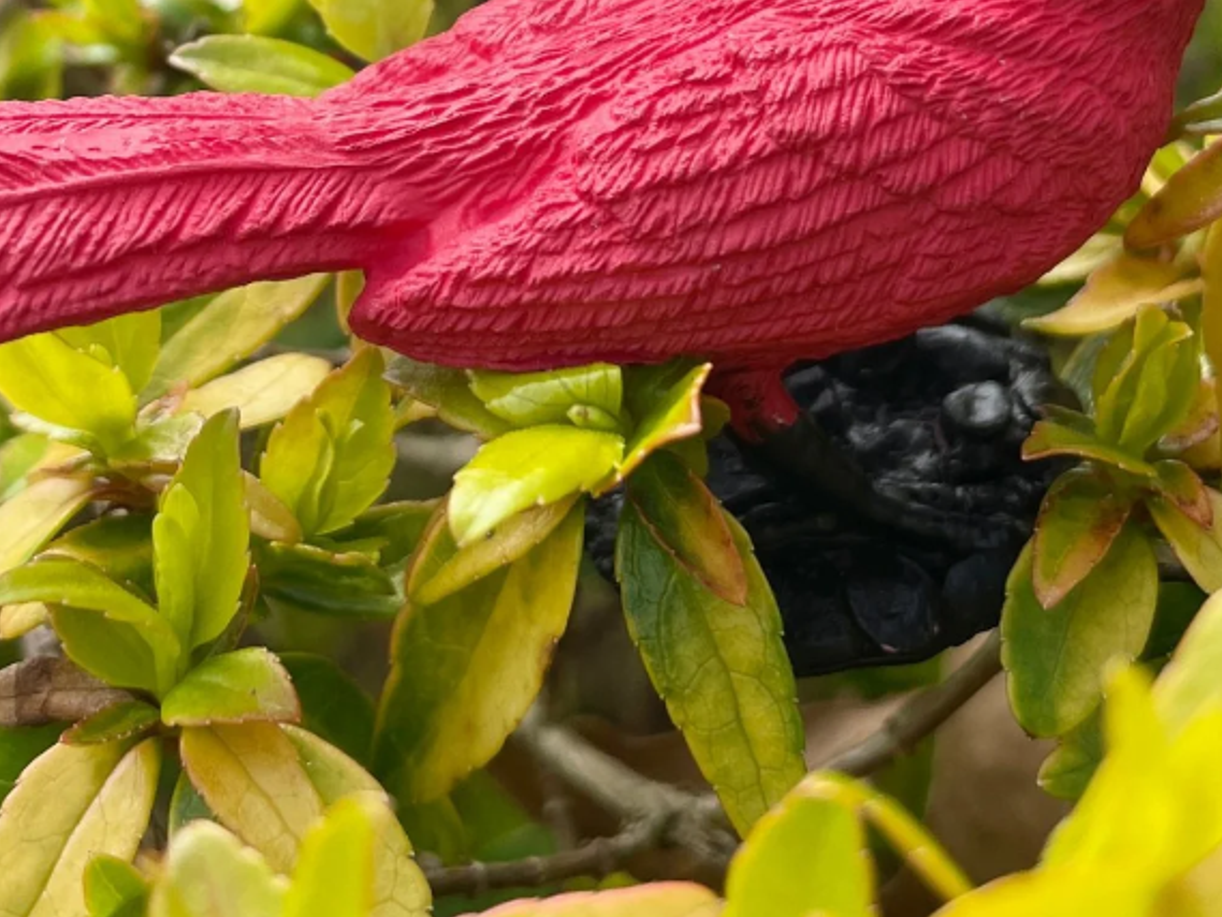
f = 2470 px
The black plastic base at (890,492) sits 12 inches from the camera.
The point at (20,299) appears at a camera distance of 9 inches.
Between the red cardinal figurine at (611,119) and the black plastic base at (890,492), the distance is 3 inches.
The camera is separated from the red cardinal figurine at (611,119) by 10 inches.
